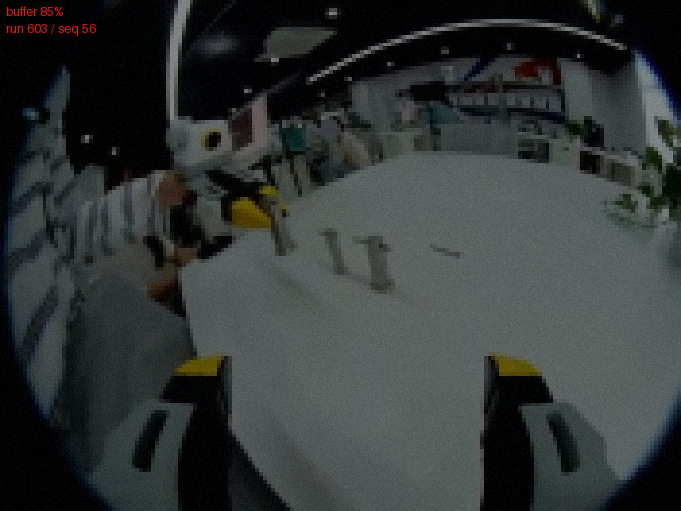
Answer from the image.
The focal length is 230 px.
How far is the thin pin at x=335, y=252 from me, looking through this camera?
291 mm

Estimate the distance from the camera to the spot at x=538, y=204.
345 mm

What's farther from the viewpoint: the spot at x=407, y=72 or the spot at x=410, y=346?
The spot at x=407, y=72

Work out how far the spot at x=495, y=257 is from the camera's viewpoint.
257 mm

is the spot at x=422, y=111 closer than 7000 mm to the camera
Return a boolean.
True

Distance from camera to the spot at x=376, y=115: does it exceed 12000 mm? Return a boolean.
False

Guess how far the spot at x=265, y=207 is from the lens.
215 mm

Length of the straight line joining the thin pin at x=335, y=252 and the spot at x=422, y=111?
4104 mm

